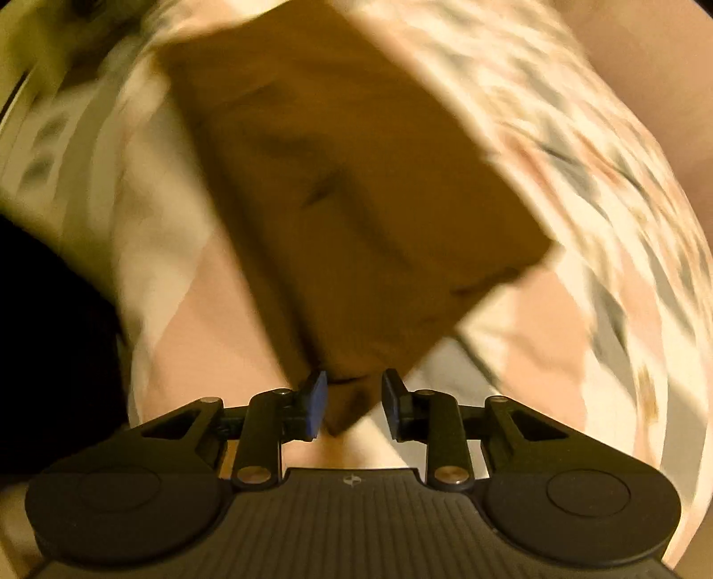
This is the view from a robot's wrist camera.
depth check: the surface at column 478, row 425 vs the brown garment at column 357, row 201, which is farther
(A) the brown garment at column 357, row 201
(B) the surface at column 478, row 425
(A) the brown garment at column 357, row 201

Please determine whether the surface at column 252, row 426 is closer to the camera than the surface at column 475, row 197.
(A) Yes
(B) No
(A) Yes

I'd like the distance from the camera to the surface at column 577, row 221.
(A) 58.4 centimeters
(B) 37.9 centimeters
(B) 37.9 centimeters

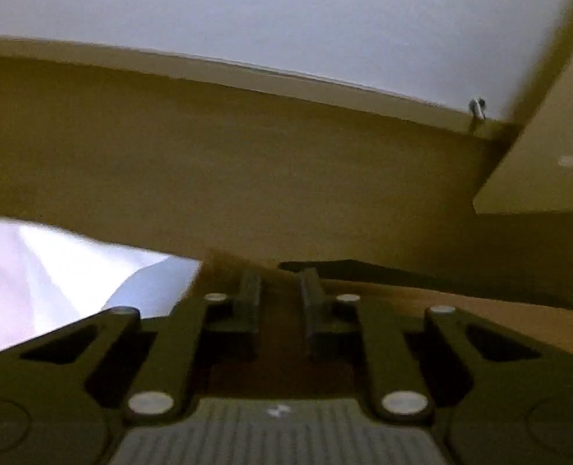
depth check: the surface at column 383, row 352 vs the surface at column 35, row 239, which is farther
(A) the surface at column 383, row 352
(B) the surface at column 35, row 239
(B) the surface at column 35, row 239

Please determine whether the surface at column 421, row 208 is closer to the camera than the surface at column 14, row 451.
(A) No
(B) Yes
(A) No

I'd like the distance from the camera to the surface at column 288, row 149.
(A) 362.5 centimeters
(B) 110.0 centimeters
(C) 658.2 centimeters
(D) 199.6 centimeters
(B) 110.0 centimeters

